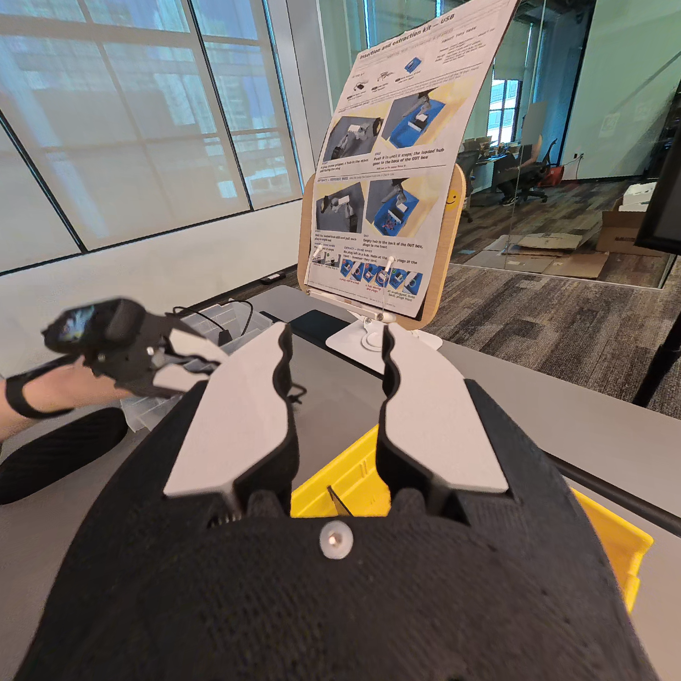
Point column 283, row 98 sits 3.0 metres from the camera.
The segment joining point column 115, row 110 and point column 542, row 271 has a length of 3.7 metres.
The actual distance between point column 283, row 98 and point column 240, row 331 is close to 3.4 metres.
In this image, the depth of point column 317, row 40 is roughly 2.7 metres.
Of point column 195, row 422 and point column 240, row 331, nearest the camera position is point column 195, row 422.
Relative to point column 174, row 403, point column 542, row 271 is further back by 1.9 metres.
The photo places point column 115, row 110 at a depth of 2.2 metres.
